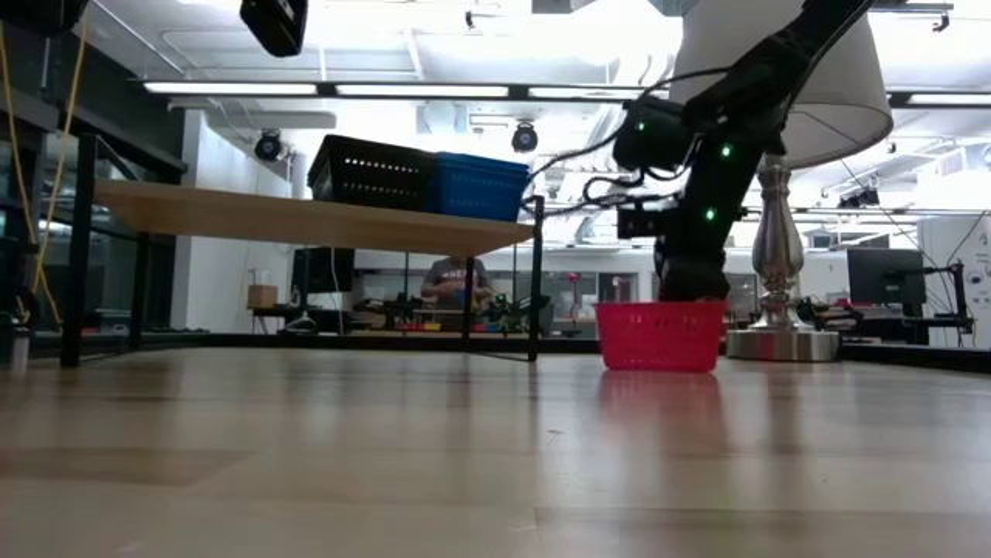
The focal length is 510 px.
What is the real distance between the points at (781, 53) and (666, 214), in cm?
16.9
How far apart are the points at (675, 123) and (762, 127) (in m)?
0.09
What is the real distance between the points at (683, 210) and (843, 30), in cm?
21.2
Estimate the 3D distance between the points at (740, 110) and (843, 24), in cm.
11.1
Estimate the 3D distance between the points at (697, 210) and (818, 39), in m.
0.18
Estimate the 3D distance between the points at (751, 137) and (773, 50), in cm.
7.9
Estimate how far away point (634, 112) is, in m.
0.50
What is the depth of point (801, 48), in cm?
44.9
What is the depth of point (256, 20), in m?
0.34
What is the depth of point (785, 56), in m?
0.45
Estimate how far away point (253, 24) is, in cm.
34.3
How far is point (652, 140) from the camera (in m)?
0.49
